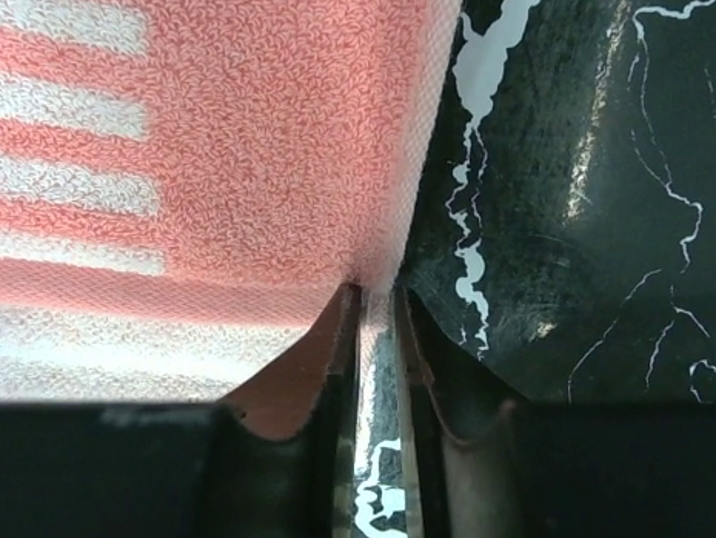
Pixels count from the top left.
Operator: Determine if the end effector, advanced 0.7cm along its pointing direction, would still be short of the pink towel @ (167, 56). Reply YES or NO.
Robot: YES
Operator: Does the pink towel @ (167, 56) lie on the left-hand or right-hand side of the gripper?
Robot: left
